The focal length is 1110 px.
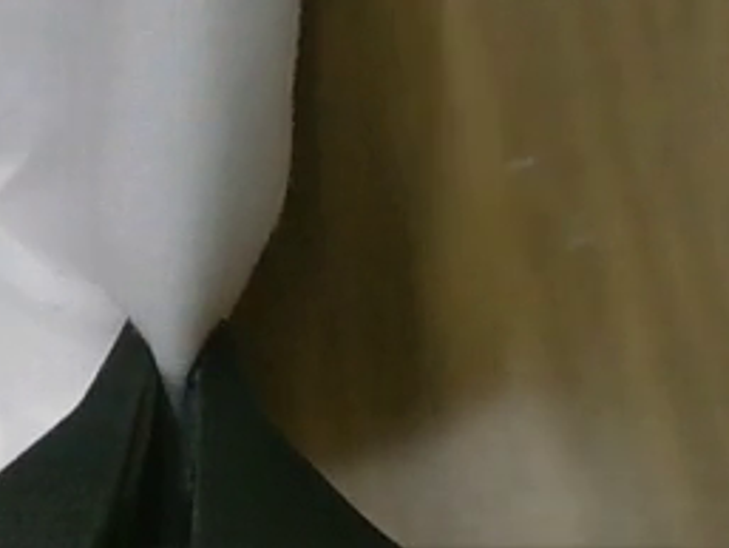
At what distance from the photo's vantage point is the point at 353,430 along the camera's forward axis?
19.4cm

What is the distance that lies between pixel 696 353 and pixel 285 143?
71 millimetres

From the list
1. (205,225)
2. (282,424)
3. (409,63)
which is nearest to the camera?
(205,225)

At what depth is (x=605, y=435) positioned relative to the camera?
18.5 centimetres

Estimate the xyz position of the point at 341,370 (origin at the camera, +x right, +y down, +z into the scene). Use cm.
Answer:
(-0.4, 1.6, 19.2)

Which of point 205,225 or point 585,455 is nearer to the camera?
point 205,225

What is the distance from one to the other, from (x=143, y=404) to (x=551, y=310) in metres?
0.089

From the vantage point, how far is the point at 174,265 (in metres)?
0.150

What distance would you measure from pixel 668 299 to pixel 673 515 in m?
0.035

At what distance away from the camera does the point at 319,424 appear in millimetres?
195

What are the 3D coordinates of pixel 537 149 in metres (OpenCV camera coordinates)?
(0.026, -0.020, 0.176)

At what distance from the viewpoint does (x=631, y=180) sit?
0.174m

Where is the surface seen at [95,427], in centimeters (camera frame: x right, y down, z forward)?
(-2.5, 1.4, 10.3)

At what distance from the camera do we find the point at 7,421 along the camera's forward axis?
7.40 inches

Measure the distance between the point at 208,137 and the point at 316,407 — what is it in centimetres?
6.1

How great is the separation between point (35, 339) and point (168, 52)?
0.060 metres

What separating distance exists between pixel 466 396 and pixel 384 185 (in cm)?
3.7

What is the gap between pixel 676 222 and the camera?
175 millimetres

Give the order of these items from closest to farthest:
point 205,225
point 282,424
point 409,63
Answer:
point 205,225 < point 409,63 < point 282,424

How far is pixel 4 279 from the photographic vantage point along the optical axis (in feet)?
0.600

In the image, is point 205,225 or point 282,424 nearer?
point 205,225

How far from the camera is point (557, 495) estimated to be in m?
0.189

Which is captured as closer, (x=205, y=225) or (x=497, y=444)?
(x=205, y=225)
